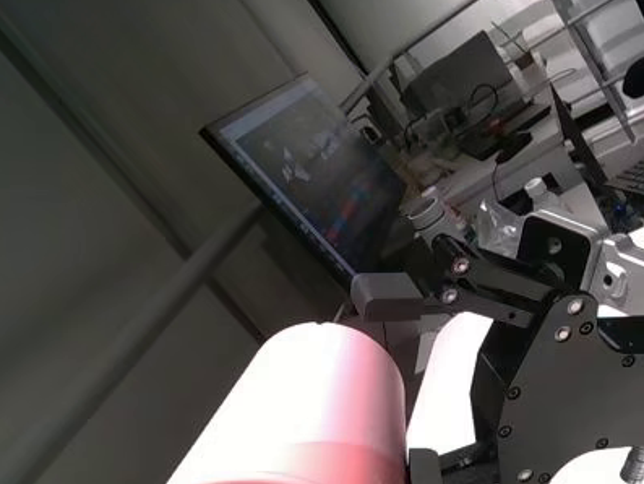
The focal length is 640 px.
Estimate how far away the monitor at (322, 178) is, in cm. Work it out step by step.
Actual size ≈ 37.4 cm
Opposite edges: (253, 103), (383, 245)
Size in the image = sqrt((383 - 253)^2 + (245 - 103)^2) = 193 px
Distance from the camera = focal length * actual size / size in the image = 640 * 37.4 / 193 = 124.0 cm
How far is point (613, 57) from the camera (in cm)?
279.6
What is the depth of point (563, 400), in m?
0.23
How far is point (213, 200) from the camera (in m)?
1.59
